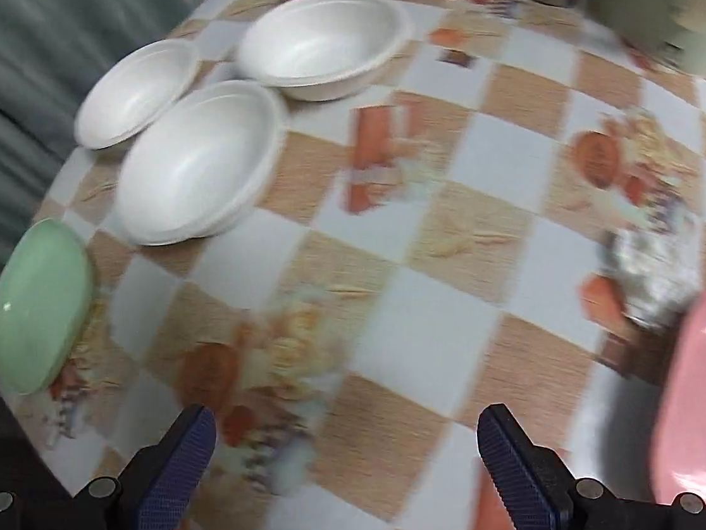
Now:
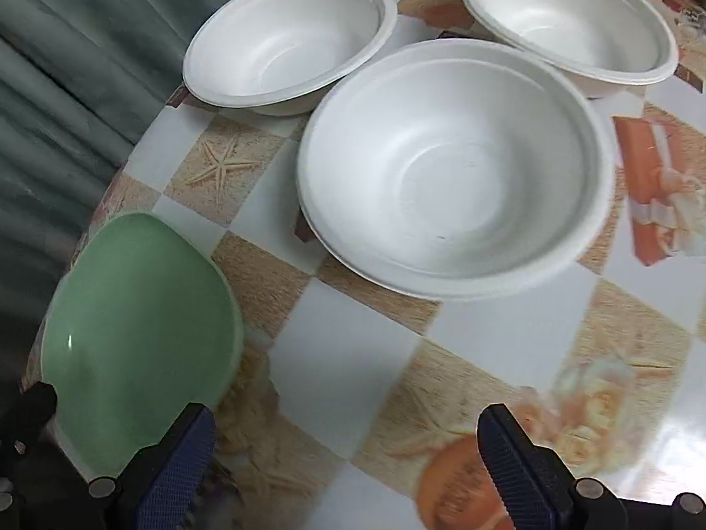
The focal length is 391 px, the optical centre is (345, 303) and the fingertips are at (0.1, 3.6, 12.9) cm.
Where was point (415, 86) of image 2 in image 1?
[193, 120]
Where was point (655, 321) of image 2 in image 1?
[357, 257]
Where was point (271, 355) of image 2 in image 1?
[111, 302]
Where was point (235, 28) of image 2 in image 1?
[113, 87]
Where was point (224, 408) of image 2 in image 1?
[85, 339]
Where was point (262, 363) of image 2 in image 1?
[106, 308]
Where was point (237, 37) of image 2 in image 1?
[115, 94]
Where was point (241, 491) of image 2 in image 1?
[90, 394]
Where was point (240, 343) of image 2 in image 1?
[90, 299]
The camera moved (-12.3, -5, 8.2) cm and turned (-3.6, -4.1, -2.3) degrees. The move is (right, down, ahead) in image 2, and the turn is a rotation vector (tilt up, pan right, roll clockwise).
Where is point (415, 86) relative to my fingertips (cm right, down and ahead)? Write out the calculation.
Same point in image 1: (193, 120)
Lens distortion: too large to triangulate
Depth ≈ 16.9 cm
Right of the camera ≈ 3.5 cm
Down from the camera ≈ -10.6 cm
From the fingertips = (right, down, depth) − fingertips = (3.5, -10.6, 16.9) − (0.1, 3.6, 12.9) = (3.4, -14.2, 4.0) cm
Would closing now pinch that exact spot? no
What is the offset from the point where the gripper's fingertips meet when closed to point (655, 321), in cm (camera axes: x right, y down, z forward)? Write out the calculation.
Same point in image 1: (357, 257)
Lens distortion: too large to triangulate
Depth ≈ 14.3 cm
Right of the camera ≈ 14.7 cm
Down from the camera ≈ 0.9 cm
From the fingertips = (right, down, depth) − fingertips = (14.7, 0.9, 14.3) − (0.1, 3.6, 12.9) = (14.6, -2.7, 1.4) cm
Would closing now pinch that exact spot? no
